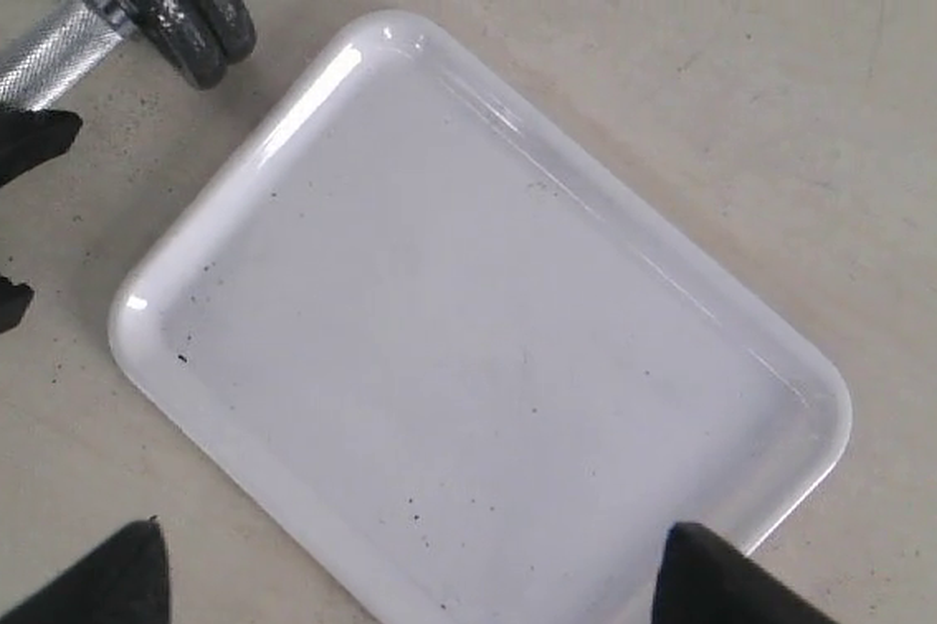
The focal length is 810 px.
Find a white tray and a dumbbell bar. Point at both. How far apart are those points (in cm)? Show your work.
White tray: pixel (475, 372), depth ≈ 33.4 cm
Dumbbell bar: pixel (202, 37), depth ≈ 28.3 cm
Difference across the image ≈ 15.2 cm
Depth difference = 33.4 - 28.3 = 5.1 cm
Straight-line distance = √(difference across the image² + depth difference²) = √(15.2² + 5.1²) = 16.0 cm
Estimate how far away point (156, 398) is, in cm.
34.4
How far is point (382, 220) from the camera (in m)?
0.339
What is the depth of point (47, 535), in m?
0.357
